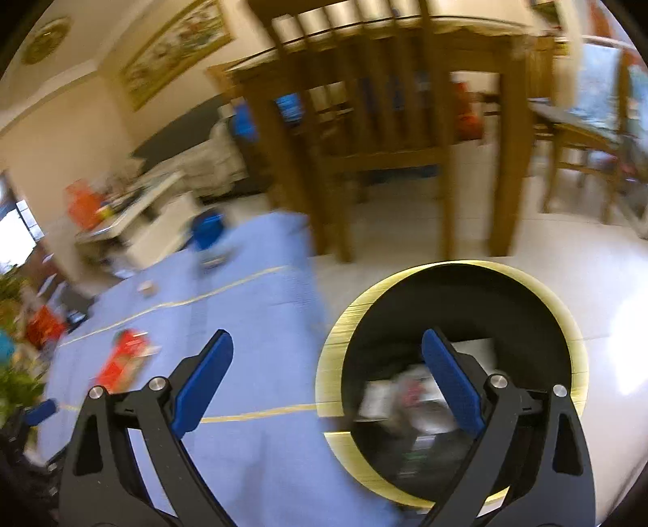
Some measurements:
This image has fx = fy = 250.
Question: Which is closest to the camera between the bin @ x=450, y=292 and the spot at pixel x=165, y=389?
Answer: The spot at pixel x=165, y=389.

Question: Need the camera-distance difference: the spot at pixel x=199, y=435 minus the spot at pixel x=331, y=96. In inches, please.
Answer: -16.1 in.

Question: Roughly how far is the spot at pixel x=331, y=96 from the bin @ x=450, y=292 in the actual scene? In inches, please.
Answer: 22.4 in.

